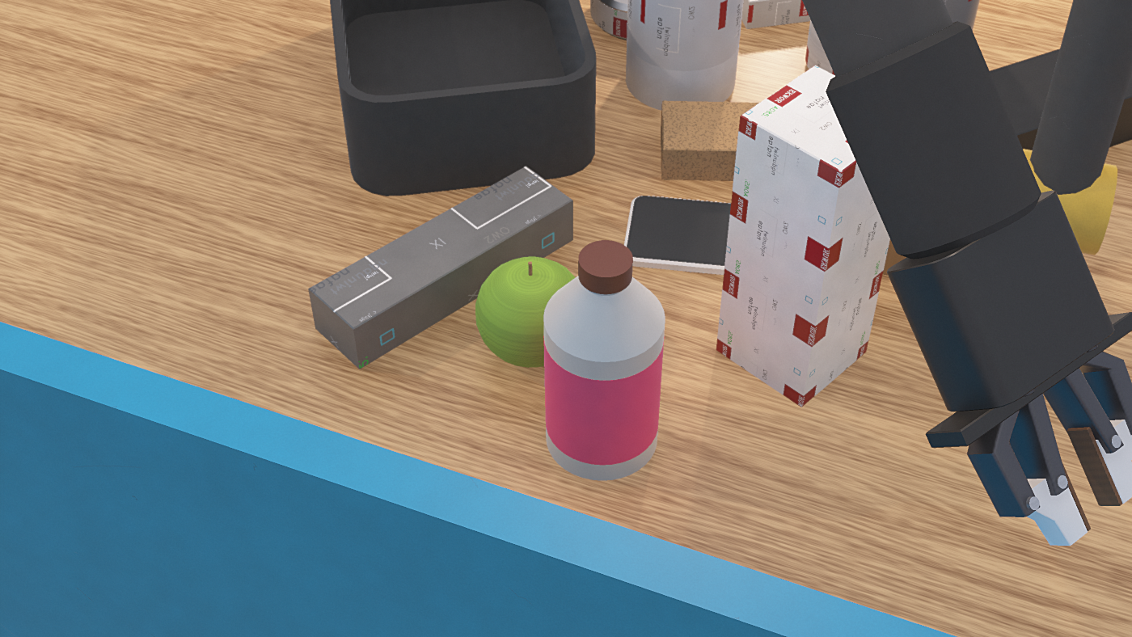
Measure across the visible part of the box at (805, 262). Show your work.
Actual span: about 21.0 cm
Edge pixels: (792, 400), (825, 71)
Span in pixels = sqrt((825 - 792)^2 + (400 - 71)^2) = 331 px
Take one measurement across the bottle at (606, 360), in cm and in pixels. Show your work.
Actual span: about 6.7 cm
Edge pixels: (544, 360), (661, 360)
Span in pixels = 661 - 544 = 117 px
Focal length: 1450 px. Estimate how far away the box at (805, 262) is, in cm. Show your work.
Depth = focal length * actual span / span in pixels = 1450 * 21.0 / 331 = 92.0 cm
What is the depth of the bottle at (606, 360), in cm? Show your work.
Depth = focal length * actual span / span in pixels = 1450 * 6.7 / 117 = 83.0 cm
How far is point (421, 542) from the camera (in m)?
0.498
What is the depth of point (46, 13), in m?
1.235
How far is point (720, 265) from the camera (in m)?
1.001
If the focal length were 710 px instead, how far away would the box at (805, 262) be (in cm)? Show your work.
Depth = focal length * actual span / span in pixels = 710 * 21.0 / 331 = 45.0 cm
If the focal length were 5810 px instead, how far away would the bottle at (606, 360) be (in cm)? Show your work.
Depth = focal length * actual span / span in pixels = 5810 * 6.7 / 117 = 332.7 cm
